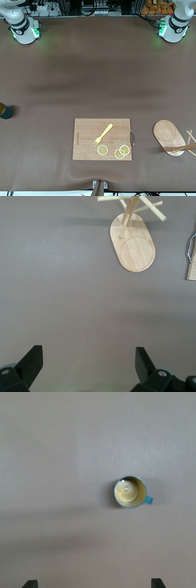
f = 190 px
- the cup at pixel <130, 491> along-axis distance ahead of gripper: 16.4 inches
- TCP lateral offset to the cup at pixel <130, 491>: Right by 3.2 inches
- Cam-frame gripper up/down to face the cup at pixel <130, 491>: Up
